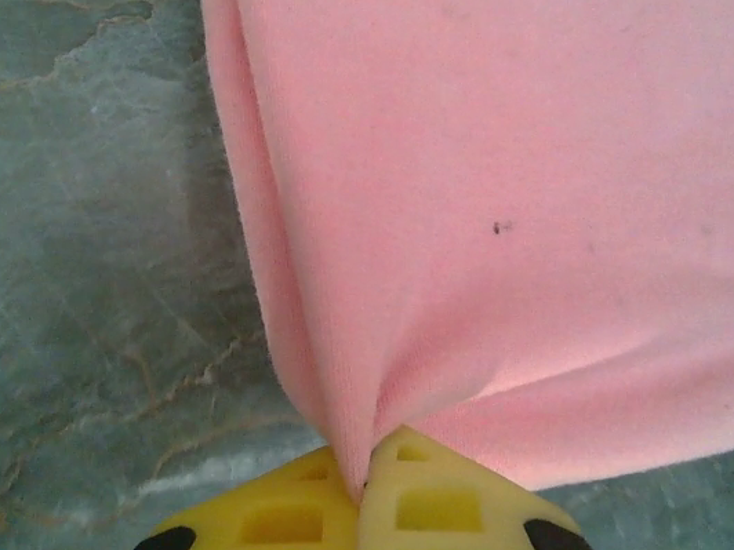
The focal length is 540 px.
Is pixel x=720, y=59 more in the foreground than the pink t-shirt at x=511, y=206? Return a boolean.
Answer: False
